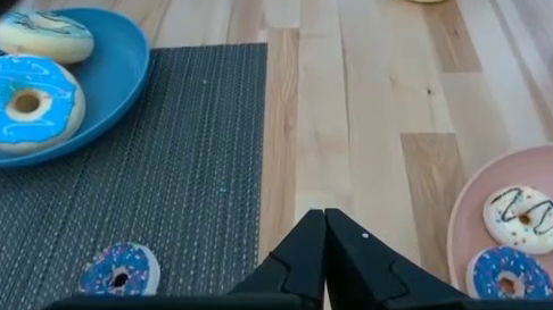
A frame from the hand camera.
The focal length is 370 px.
| camera-to-spot at pixel (354,200) distance | 28.7 cm |
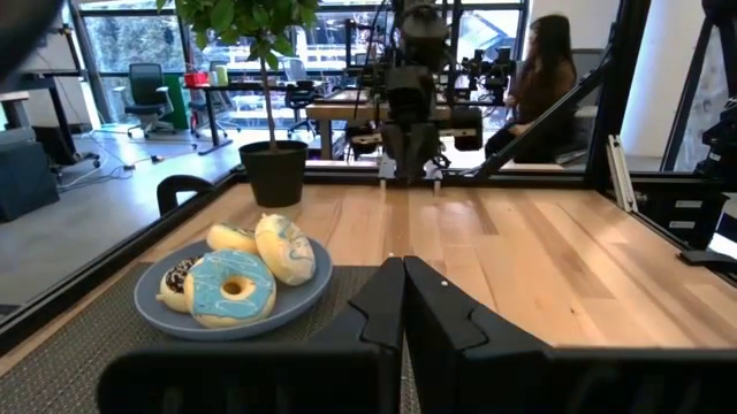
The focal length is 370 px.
| camera-to-spot at pixel (21,273) distance | 228.8 cm |
